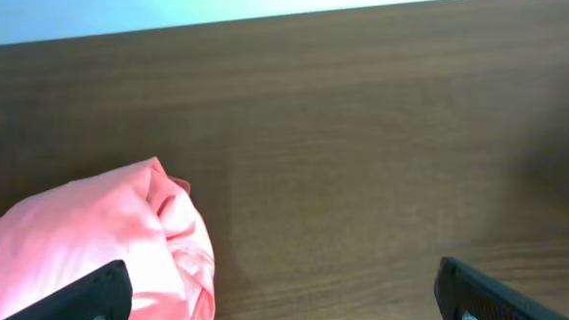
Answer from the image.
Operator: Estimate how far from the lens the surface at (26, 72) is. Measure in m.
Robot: 0.46 m
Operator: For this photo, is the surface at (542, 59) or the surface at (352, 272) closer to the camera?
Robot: the surface at (352, 272)
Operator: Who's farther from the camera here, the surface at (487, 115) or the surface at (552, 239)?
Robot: the surface at (487, 115)
